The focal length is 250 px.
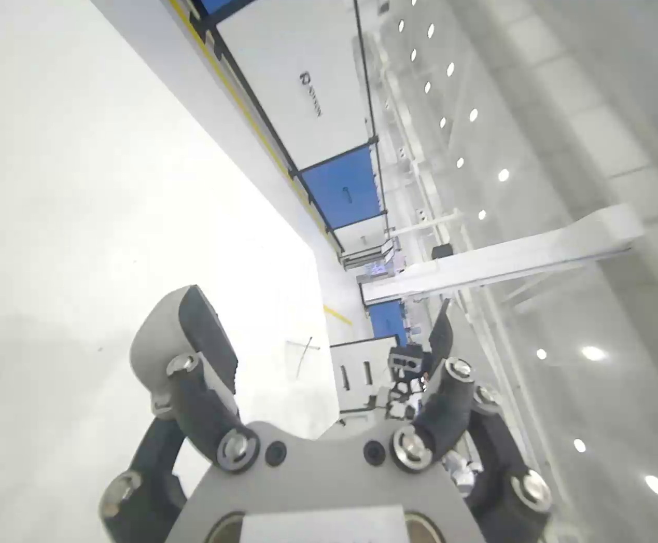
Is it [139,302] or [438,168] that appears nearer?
[139,302]

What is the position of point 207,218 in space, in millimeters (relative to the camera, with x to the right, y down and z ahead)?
(-194, -84, 379)

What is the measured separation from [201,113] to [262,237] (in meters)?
1.445

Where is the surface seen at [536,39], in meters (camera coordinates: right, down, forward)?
(2.242, -2.515, 2.568)

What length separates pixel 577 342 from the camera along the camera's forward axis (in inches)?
109.43

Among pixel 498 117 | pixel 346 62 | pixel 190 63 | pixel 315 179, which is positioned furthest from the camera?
pixel 498 117

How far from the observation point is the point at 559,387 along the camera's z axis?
3.062m

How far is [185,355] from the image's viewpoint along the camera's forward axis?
0.076 meters

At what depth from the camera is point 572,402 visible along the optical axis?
9.451 feet

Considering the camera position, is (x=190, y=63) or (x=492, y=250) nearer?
(x=190, y=63)

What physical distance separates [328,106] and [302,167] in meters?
0.651

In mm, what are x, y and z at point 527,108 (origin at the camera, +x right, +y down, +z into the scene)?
(2362, -1943, 2903)

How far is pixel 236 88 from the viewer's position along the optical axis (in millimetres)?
1940

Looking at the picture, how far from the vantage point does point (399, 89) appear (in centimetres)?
495.4

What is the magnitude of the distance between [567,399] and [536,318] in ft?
3.570

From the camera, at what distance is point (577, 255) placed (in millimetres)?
2351

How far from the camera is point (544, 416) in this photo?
3315 millimetres

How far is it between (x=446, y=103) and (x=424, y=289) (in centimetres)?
349.1

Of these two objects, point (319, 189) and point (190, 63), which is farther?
point (319, 189)

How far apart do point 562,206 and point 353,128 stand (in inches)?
98.04

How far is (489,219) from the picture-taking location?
387.0 cm

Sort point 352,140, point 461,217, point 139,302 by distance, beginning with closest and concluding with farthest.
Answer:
point 139,302, point 352,140, point 461,217

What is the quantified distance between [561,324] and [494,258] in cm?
129.2
